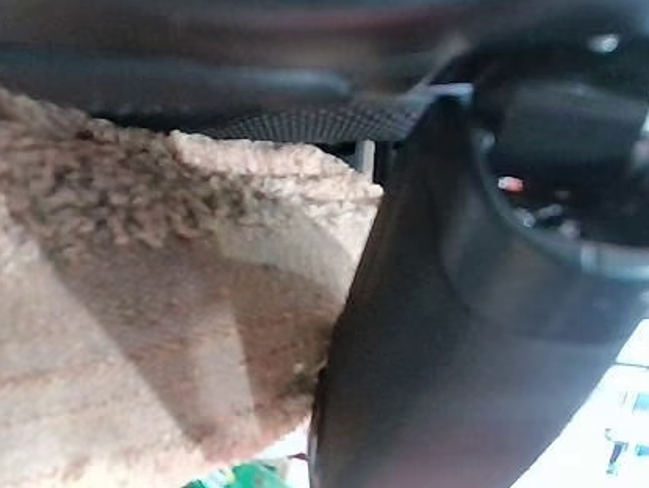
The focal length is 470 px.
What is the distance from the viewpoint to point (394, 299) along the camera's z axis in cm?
6.5

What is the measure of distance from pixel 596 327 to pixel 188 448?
0.203 ft

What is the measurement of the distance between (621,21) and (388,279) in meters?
0.04

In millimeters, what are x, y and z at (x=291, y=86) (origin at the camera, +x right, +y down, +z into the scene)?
(-4, -19, 60)

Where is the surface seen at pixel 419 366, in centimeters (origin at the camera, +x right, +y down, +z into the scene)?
(1.3, 1.7, 6.5)

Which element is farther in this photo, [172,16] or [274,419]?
[274,419]

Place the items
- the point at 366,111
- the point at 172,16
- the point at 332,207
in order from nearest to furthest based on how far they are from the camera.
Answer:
the point at 172,16
the point at 366,111
the point at 332,207

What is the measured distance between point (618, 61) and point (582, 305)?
2.8cm

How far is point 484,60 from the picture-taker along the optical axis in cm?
5.6

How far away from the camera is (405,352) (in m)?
0.07

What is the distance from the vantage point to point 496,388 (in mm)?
61

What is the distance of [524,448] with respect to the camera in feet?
0.22

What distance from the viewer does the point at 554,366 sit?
0.189ft

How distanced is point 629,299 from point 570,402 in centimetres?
1.7

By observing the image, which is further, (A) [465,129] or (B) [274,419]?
(B) [274,419]

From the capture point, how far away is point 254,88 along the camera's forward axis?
2.37 inches

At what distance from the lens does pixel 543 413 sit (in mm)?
63

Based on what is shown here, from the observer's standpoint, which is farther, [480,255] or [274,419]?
[274,419]

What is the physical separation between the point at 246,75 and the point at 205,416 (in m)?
0.05

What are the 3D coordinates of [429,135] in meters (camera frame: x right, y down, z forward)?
(0.013, -0.013, 0.060)

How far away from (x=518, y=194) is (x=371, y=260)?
0.02 meters

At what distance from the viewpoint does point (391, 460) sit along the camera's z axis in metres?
0.07

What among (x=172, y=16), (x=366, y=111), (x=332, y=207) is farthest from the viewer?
(x=332, y=207)
